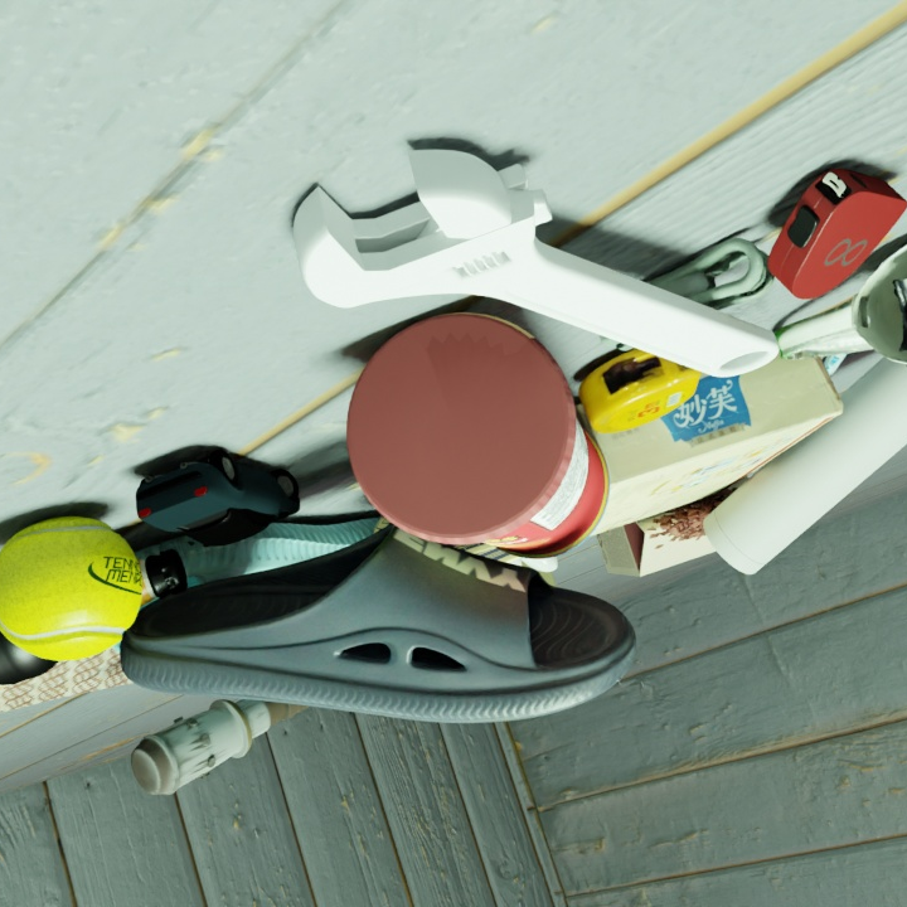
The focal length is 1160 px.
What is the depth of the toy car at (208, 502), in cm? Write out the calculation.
Edges: (140, 467), (294, 513)
Actual span across the line of sight ≈ 7.5 cm
Span in the image = sqrt((294 - 140)^2 + (513 - 467)^2) = 161 px
Depth = focal length * actual span / span in the image = 1160 * 7.5 / 161 = 54.0 cm
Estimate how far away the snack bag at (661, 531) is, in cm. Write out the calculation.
Edges: (598, 537), (738, 486)
Actual span across the line of sight ≈ 12.1 cm
Span in the image = sqrt((738 - 598)^2 + (537 - 486)^2) = 149 px
Depth = focal length * actual span / span in the image = 1160 * 12.1 / 149 = 94.2 cm
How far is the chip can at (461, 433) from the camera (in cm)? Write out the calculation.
Edges: (348, 450), (599, 451)
Actual span across the line of sight ≈ 11.4 cm
Span in the image = sqrt((599 - 348)^2 + (451 - 450)^2) = 251 px
Depth = focal length * actual span / span in the image = 1160 * 11.4 / 251 = 52.7 cm
